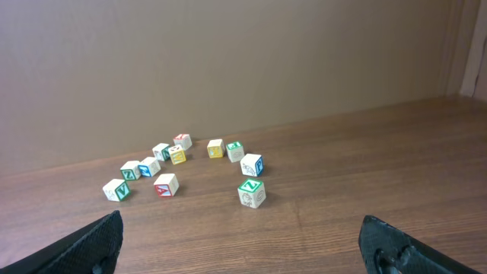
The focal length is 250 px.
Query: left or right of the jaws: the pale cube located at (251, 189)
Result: My answer: right.
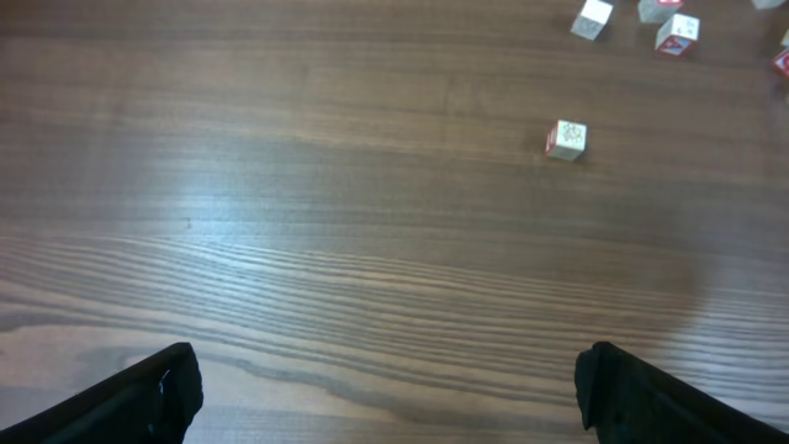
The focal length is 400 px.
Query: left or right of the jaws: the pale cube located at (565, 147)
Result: My answer: right.
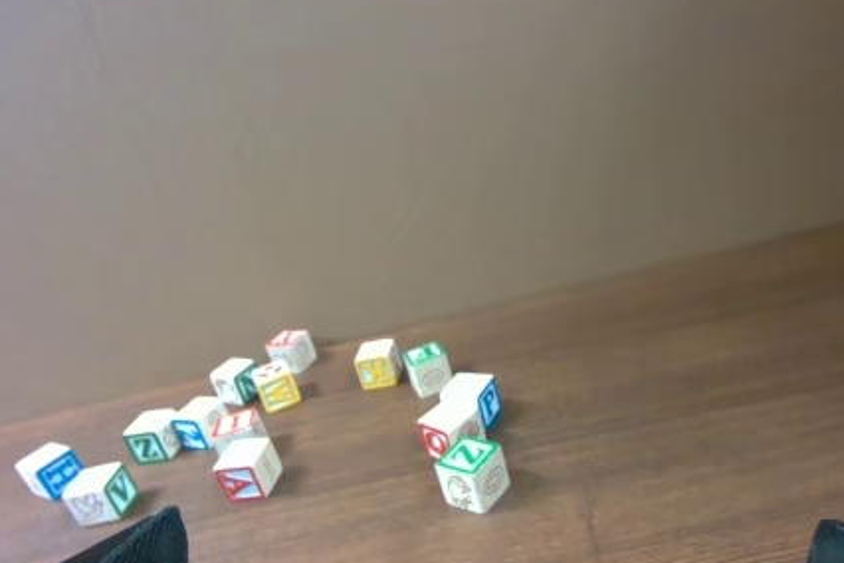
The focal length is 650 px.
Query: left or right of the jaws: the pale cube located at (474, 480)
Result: My answer: left.
